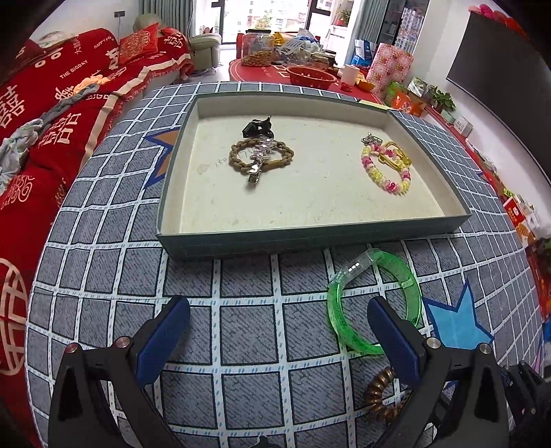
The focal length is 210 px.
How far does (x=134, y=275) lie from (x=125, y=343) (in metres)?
0.078

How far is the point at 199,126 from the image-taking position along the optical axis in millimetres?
222

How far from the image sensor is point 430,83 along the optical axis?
1.505m

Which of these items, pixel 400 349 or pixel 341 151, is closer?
pixel 400 349

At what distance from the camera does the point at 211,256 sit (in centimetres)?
13.5

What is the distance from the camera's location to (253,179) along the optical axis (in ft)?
0.564

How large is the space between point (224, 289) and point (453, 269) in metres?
0.215

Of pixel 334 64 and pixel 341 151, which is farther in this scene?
pixel 334 64

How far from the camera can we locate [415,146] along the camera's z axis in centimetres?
23.2

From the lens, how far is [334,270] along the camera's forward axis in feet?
0.480

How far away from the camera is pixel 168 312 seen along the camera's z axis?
0.088 m

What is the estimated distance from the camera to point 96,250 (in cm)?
12.9

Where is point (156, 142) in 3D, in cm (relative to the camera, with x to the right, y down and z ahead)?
(-14.4, -11.0, 20.4)

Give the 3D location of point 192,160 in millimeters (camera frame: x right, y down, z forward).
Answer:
(-84, -74, 188)

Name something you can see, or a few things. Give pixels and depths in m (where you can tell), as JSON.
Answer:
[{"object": "brown braided bracelet", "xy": [238, 163]}, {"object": "grey-green tray", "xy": [310, 234], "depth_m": 0.127}, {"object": "black clip", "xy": [258, 127], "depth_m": 0.203}, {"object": "brown spiral hair tie", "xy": [382, 396]}, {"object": "red-covered sofa", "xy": [52, 120]}, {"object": "green bangle", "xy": [335, 311]}]

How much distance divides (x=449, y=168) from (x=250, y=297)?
392 mm

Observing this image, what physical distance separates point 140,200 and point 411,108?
236.4cm
